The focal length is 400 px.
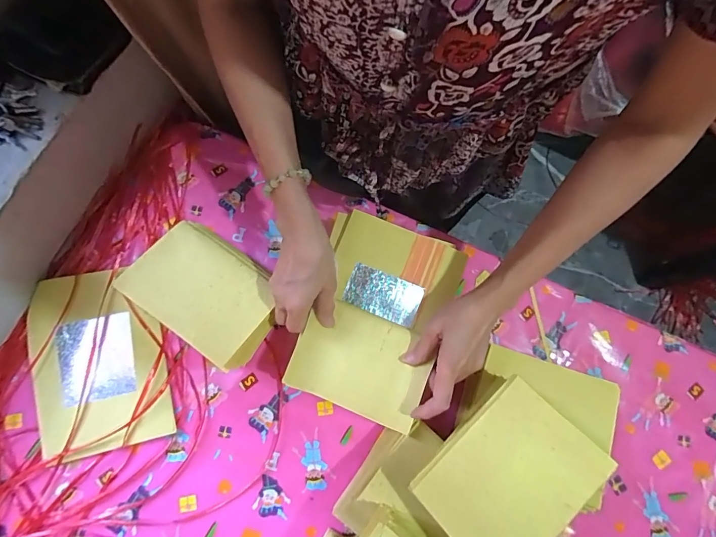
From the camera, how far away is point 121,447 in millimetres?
524

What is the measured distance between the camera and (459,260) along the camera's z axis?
20.66 inches

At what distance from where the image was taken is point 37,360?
51.9 centimetres

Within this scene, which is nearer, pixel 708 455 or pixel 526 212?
pixel 708 455

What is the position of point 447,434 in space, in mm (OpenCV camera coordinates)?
(107, 199, 486)

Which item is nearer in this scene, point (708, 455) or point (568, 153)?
point (708, 455)

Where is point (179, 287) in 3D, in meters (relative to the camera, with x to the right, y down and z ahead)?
(-0.212, 0.023, 0.481)

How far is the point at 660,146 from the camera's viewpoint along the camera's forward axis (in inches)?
13.15

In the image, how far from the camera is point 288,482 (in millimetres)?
525

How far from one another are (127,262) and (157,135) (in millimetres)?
189

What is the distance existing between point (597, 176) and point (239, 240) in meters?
0.450

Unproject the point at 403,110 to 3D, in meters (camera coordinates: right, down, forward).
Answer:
(0.040, -0.137, 0.352)

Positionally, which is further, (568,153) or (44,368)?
(568,153)

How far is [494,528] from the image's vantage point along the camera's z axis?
1.252 feet

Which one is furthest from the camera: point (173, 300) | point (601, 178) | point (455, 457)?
point (173, 300)

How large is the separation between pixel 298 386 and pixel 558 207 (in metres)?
0.341

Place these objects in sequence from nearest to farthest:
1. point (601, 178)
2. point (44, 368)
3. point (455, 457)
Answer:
point (601, 178), point (455, 457), point (44, 368)

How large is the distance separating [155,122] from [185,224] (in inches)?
8.44

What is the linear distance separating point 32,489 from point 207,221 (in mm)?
403

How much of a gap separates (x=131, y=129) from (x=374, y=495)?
58.3 cm

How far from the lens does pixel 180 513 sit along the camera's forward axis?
51.2 centimetres

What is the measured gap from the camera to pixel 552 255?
396 mm

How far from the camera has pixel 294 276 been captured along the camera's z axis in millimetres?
424
